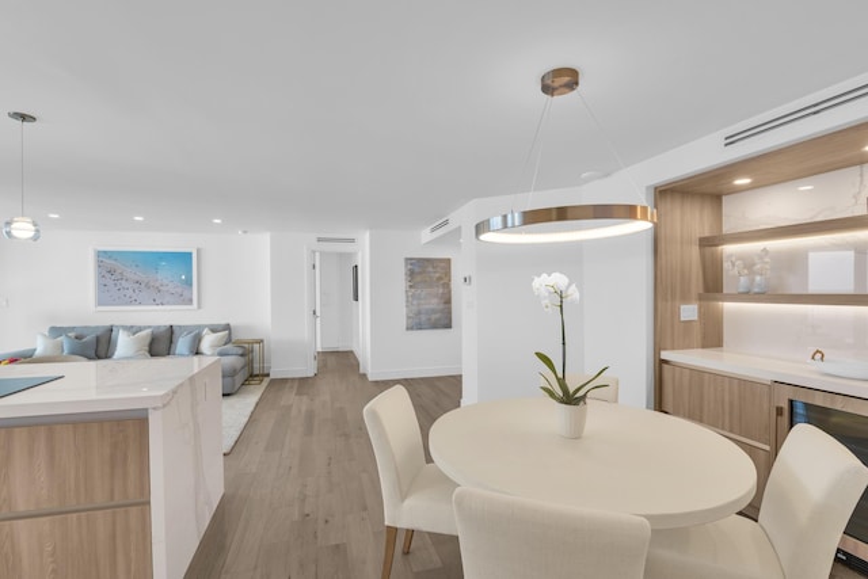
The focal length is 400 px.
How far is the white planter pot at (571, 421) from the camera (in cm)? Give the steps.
Opposite edges: (571, 405), (571, 438)
Actual size: about 13.9 cm
Size in the image = 438 - 405 = 33 px
Depth = focal length * actual size / size in the image = 400 * 13.9 / 33 = 168.5 cm
